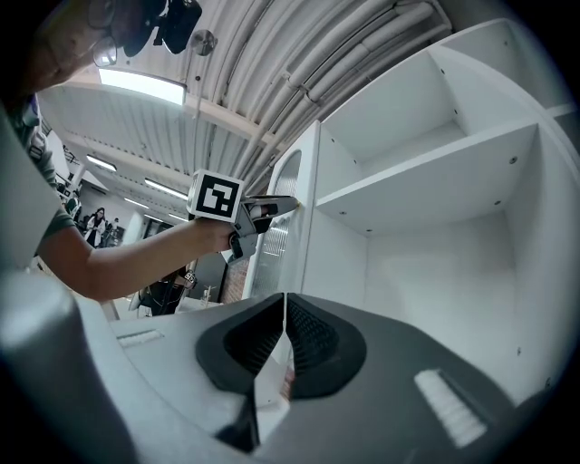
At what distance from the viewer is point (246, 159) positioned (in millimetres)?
1425

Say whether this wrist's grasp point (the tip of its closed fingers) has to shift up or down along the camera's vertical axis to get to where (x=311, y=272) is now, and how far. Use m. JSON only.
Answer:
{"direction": "down", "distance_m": 0.032}

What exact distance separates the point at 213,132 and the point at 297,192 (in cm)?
199.5

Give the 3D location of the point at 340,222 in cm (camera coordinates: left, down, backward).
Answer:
(-13.0, -1.5, -33.4)

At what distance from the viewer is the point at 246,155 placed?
136.5 centimetres

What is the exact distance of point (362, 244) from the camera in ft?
1.262

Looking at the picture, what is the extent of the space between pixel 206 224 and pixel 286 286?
0.184 metres

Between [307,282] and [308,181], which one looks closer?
[307,282]

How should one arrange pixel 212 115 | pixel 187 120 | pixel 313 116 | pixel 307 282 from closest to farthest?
pixel 307 282 < pixel 313 116 < pixel 212 115 < pixel 187 120

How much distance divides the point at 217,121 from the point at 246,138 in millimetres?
361

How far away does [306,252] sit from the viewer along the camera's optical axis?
0.260 metres

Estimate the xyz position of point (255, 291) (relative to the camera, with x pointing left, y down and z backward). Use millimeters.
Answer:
(104, 196, -399)

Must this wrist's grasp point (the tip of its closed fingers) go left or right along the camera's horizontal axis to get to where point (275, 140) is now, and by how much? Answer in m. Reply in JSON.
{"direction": "left", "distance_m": 0.120}

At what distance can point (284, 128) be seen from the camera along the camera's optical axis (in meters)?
1.004

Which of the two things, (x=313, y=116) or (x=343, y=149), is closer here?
(x=343, y=149)

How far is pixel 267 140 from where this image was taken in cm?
131.6

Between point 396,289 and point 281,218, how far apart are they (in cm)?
36.3

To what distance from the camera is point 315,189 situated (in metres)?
0.303

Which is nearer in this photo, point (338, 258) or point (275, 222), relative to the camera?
point (338, 258)

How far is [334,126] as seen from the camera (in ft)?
1.263

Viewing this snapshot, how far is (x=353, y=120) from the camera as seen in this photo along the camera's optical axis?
1.136 feet

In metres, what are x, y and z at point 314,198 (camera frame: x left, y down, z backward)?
(-0.056, -0.067, -0.296)

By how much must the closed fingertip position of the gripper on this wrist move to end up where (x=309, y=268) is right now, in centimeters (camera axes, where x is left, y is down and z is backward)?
(-4.7, 2.4, -14.7)

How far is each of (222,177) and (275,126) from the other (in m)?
1.473

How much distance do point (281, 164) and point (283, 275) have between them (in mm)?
455

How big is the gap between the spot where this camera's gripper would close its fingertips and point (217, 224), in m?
0.164

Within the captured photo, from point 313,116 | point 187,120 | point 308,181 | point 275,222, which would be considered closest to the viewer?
point 308,181
